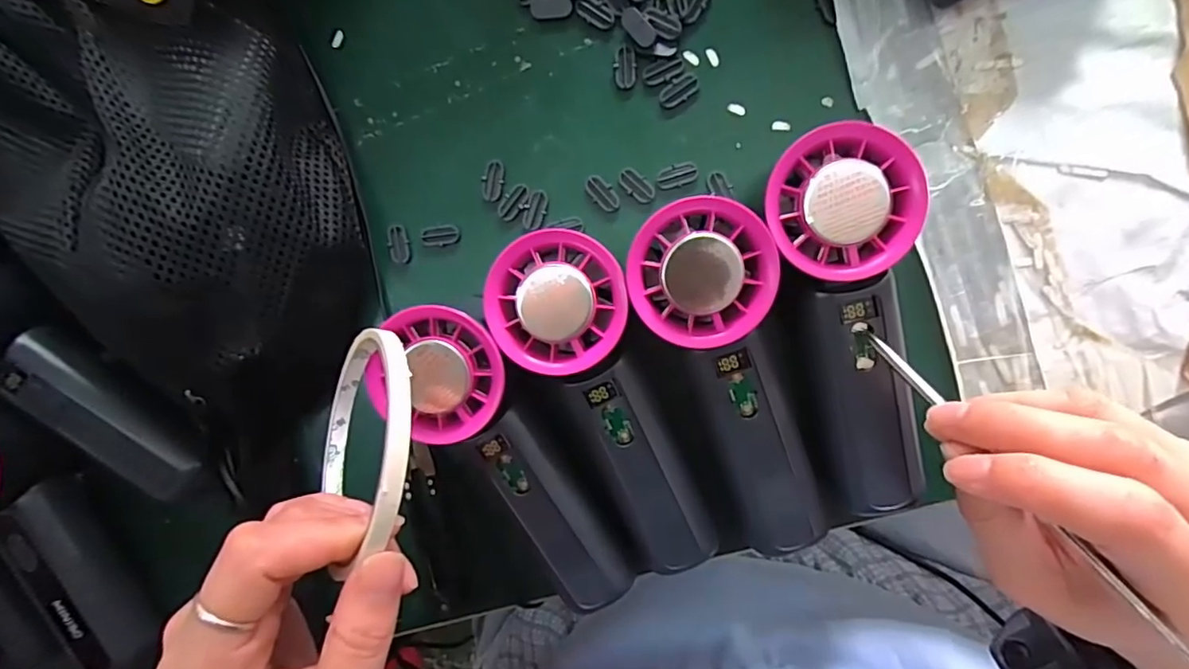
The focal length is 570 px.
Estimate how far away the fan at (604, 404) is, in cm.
25.0
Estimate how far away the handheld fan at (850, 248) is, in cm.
23.5
